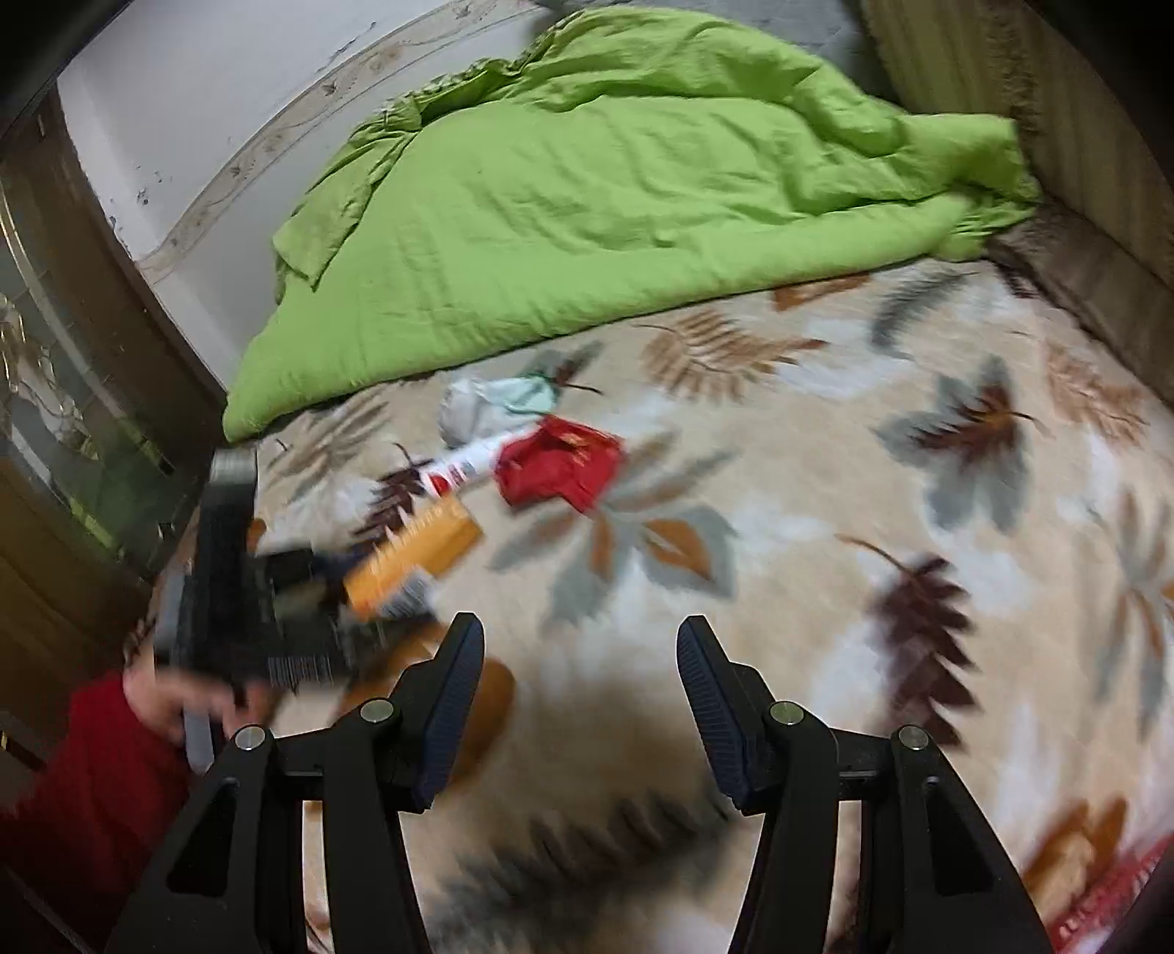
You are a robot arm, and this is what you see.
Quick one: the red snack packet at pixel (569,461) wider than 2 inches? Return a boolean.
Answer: True
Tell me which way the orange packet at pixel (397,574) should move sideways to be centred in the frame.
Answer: right
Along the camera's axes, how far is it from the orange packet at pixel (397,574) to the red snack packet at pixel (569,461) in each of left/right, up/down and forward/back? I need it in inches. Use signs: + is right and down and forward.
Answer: 4.4, -2.9, 0.9
